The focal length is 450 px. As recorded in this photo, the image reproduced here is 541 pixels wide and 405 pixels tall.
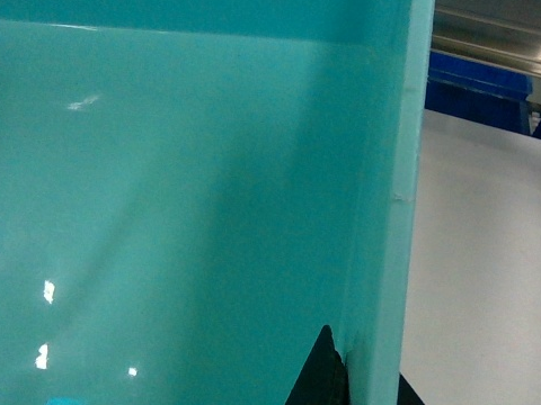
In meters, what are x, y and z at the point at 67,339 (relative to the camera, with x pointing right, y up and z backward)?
(-0.076, -0.052, -0.172)

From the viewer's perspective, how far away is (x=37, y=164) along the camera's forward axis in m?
0.198

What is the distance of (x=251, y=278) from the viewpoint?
169mm

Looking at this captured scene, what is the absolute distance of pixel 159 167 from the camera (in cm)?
18.9

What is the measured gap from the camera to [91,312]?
174 mm

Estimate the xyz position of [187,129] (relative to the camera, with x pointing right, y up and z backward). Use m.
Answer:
(-0.034, 0.030, -0.192)

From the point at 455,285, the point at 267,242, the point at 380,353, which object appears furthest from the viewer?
the point at 455,285

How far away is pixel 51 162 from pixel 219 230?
0.079m

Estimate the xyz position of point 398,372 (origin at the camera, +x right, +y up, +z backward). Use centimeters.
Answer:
(1.9, -2.6, -6.5)

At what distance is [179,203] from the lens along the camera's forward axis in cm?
18.3

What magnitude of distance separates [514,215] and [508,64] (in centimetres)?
12.5

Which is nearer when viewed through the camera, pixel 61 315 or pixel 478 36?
pixel 61 315

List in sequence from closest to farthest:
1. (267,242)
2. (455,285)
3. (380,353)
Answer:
(380,353) < (267,242) < (455,285)

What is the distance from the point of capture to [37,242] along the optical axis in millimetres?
187

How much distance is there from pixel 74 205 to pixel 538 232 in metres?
0.355

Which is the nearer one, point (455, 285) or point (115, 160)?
point (115, 160)

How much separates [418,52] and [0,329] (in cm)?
18.0

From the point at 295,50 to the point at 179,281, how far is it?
10.7 centimetres

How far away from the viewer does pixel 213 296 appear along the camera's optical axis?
169 millimetres

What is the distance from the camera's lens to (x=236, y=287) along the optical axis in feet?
0.554

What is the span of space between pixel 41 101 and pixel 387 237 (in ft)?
0.610

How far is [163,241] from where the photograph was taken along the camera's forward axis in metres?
0.179
